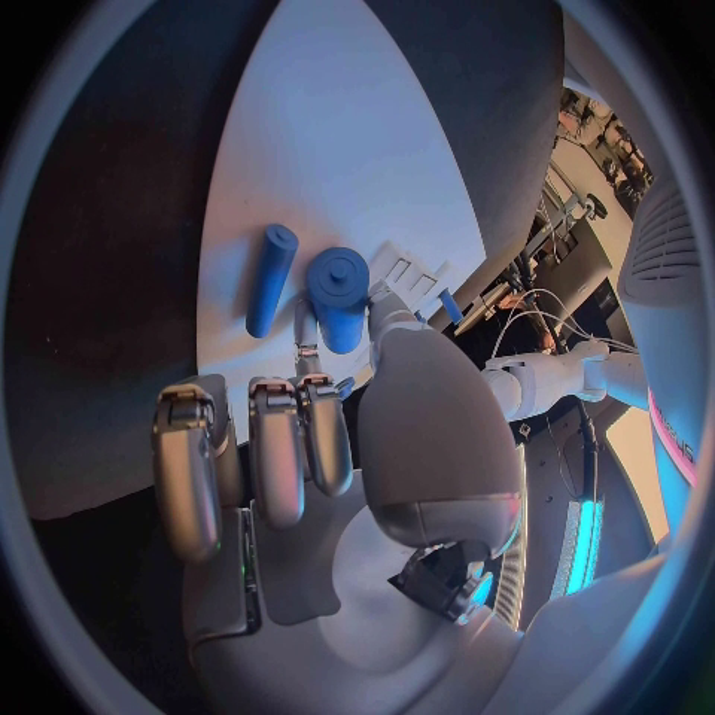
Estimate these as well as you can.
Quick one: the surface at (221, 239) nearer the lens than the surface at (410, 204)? yes
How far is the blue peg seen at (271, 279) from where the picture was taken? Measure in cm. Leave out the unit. 7.8
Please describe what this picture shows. A robotic hand with metallic grey fingers reaches towards objects on a pale table, with cables and other equipment visible in the background.
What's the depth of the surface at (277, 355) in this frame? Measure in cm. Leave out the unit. 15.7
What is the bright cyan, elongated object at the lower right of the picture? A glowing light strip.
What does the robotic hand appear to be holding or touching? A blue cylinder with a small knob on top.
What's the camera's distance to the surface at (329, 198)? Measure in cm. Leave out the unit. 8.1
